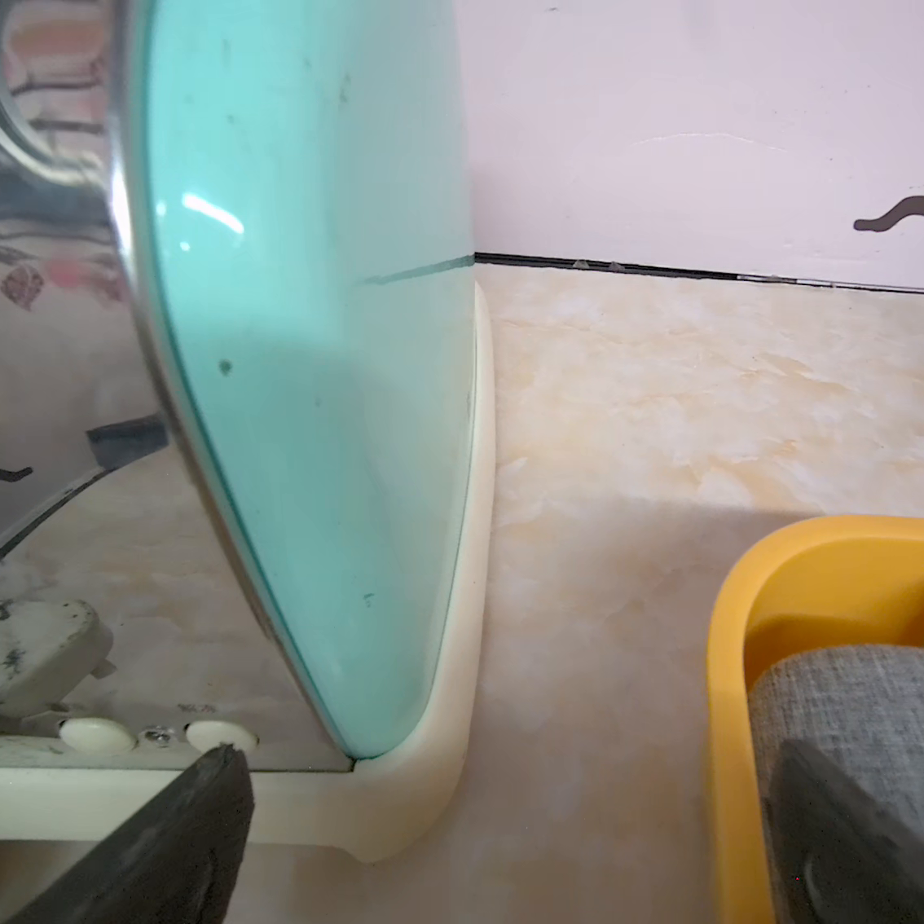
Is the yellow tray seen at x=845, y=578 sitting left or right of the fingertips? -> Right, that's it.
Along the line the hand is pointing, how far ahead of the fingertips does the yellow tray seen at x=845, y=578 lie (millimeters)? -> Still 54 millimeters.
